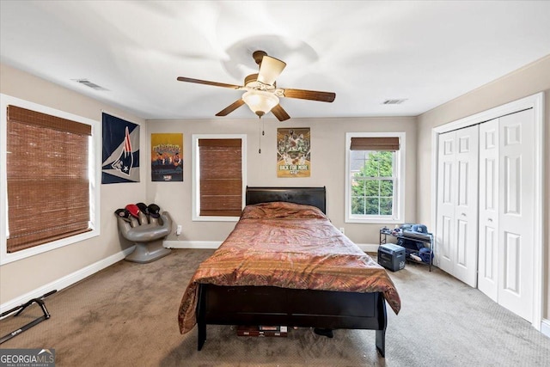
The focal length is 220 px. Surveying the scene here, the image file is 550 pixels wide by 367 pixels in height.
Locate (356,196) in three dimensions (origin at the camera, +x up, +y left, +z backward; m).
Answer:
(-0.24, -1.52, -4.17)

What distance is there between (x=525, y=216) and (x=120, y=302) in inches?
168

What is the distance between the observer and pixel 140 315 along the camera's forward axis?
7.36ft

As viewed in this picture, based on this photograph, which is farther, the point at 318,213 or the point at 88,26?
the point at 318,213

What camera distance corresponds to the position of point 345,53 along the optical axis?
197 centimetres

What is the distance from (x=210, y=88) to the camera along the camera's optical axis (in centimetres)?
275

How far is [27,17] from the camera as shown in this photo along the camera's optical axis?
5.08 feet

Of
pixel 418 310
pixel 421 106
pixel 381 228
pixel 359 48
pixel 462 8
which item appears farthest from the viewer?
pixel 381 228

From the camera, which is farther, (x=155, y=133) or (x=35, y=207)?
(x=155, y=133)

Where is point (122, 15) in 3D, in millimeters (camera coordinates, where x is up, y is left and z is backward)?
(1145, 1037, -1515)

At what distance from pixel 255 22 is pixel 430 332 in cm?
295

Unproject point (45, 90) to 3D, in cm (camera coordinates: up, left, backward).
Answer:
(108, 265, -258)

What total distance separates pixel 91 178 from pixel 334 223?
12.9 ft

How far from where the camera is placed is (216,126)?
426 centimetres

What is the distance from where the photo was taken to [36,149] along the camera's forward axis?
8.16 ft

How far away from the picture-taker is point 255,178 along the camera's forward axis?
4230 mm

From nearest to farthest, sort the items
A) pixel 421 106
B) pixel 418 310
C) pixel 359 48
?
1. pixel 359 48
2. pixel 418 310
3. pixel 421 106

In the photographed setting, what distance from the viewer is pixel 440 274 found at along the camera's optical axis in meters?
3.17

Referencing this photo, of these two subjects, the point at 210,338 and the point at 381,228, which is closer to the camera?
the point at 210,338

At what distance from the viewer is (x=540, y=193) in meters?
2.04

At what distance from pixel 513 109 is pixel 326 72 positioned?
76.5 inches

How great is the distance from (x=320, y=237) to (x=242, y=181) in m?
2.16

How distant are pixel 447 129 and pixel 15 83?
5284 mm
